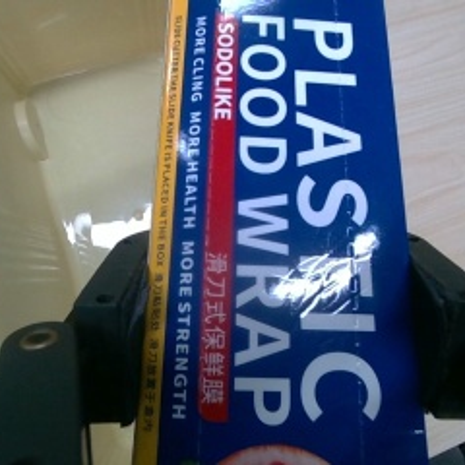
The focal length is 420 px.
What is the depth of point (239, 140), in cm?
9.4
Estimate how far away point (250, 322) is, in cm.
8.3
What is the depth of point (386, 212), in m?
0.09
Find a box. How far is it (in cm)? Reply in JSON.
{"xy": [279, 382], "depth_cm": 8.0}
